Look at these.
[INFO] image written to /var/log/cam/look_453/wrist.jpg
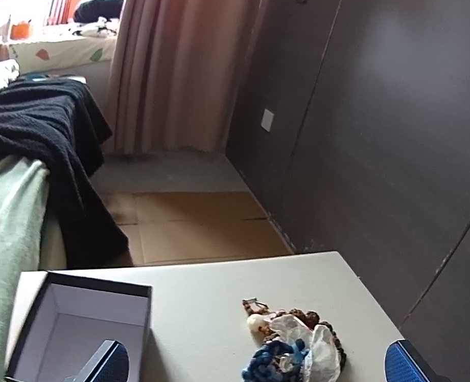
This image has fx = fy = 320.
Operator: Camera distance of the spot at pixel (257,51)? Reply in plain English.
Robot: Measured from the camera, the spot at pixel (257,51) is 152.6 cm away.
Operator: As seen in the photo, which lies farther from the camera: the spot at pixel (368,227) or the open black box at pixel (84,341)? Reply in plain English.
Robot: Checking the spot at pixel (368,227) against the open black box at pixel (84,341), the farther from the camera turns out to be the spot at pixel (368,227).
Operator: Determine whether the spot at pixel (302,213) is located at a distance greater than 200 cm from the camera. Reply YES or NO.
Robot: NO.
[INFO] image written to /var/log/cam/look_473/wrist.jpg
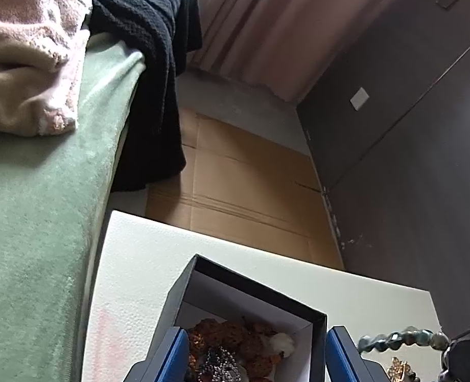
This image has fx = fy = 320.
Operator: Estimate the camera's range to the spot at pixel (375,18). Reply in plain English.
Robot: The range from the camera to the spot at pixel (375,18) is 126.4 cm.
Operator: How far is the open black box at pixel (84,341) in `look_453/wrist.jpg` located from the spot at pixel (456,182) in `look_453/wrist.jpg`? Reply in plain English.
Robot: The straight-line distance between the open black box at pixel (84,341) in `look_453/wrist.jpg` and the spot at pixel (456,182) in `look_453/wrist.jpg` is 73.6 cm.
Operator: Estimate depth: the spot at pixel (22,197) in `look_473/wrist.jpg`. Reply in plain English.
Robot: The distance between the camera and the spot at pixel (22,197) in `look_473/wrist.jpg` comes out to 21.7 cm.
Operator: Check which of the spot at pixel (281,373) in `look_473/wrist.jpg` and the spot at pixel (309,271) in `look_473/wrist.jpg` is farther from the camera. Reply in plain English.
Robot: Out of the spot at pixel (281,373) in `look_473/wrist.jpg` and the spot at pixel (309,271) in `look_473/wrist.jpg`, the one further from the camera is the spot at pixel (309,271) in `look_473/wrist.jpg`.
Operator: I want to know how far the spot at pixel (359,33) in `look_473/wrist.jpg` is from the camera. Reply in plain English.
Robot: Measured from the camera, the spot at pixel (359,33) in `look_473/wrist.jpg` is 133.8 cm away.
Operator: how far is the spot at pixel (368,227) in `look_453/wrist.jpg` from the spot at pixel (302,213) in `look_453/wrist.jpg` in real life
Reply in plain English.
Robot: The actual distance between the spot at pixel (302,213) in `look_453/wrist.jpg` and the spot at pixel (368,227) in `look_453/wrist.jpg` is close to 33.0 cm.
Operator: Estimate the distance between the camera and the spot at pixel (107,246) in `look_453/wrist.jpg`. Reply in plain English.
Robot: The spot at pixel (107,246) in `look_453/wrist.jpg` lies at roughly 88.1 cm from the camera.
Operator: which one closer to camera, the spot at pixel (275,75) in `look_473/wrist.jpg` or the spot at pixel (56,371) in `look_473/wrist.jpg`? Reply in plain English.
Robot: Of the spot at pixel (275,75) in `look_473/wrist.jpg` and the spot at pixel (56,371) in `look_473/wrist.jpg`, the camera is closer to the spot at pixel (56,371) in `look_473/wrist.jpg`.
